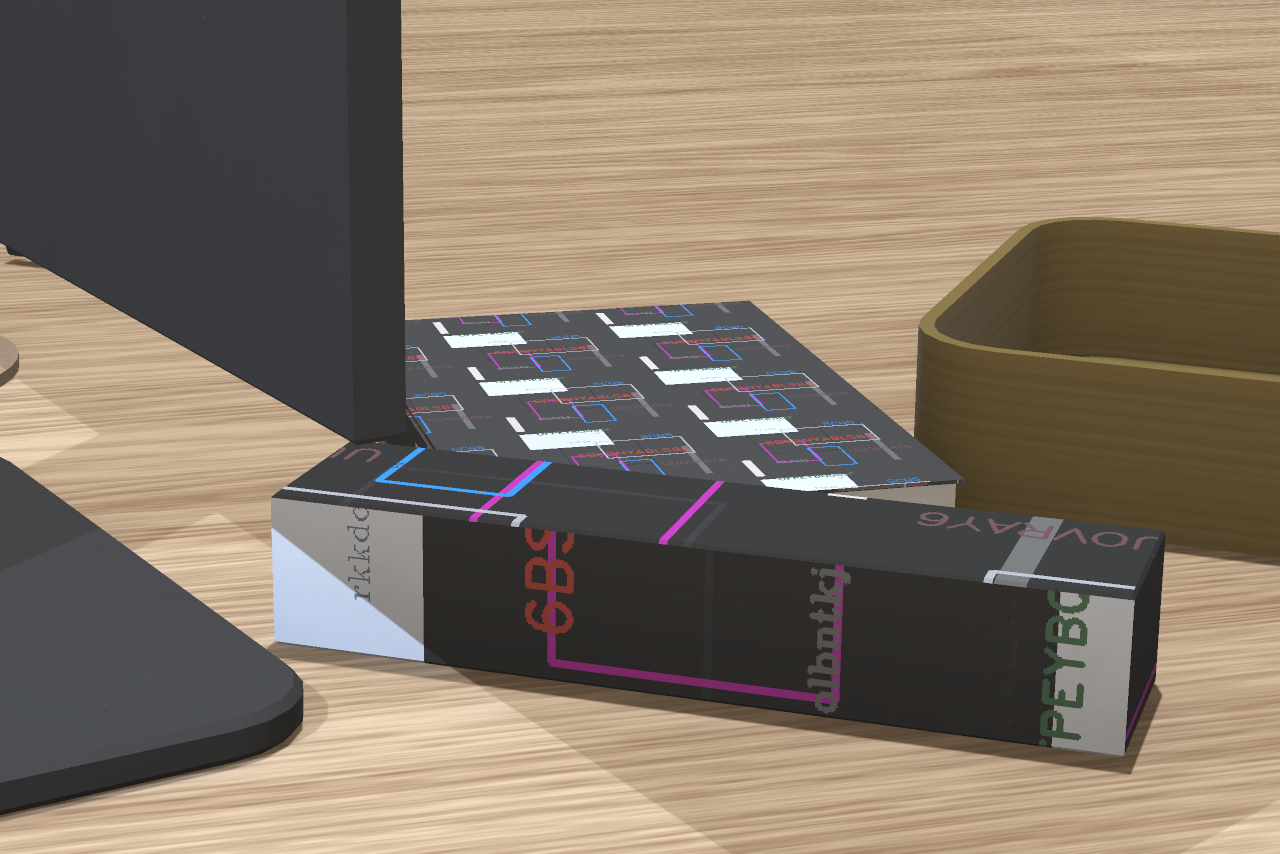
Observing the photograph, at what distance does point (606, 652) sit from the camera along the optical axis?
2.129ft

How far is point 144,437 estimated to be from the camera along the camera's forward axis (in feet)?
2.722

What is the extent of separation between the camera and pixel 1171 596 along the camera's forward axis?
714 millimetres

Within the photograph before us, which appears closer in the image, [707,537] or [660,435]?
[707,537]

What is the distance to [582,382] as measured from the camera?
81.9 cm

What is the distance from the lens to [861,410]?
0.796 meters

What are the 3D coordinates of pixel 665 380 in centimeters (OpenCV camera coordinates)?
(0.7, -1.3, 82.2)

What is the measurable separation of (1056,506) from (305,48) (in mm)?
412

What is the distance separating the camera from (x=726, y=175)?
1.184 metres

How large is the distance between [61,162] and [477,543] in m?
0.206

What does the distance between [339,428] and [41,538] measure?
341 mm

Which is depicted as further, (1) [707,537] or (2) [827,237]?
(2) [827,237]

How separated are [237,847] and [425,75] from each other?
2.839 ft

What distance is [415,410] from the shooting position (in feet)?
2.593

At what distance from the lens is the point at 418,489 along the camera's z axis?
2.196 ft

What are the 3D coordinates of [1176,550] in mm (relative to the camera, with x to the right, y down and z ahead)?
(139, 32, 747)
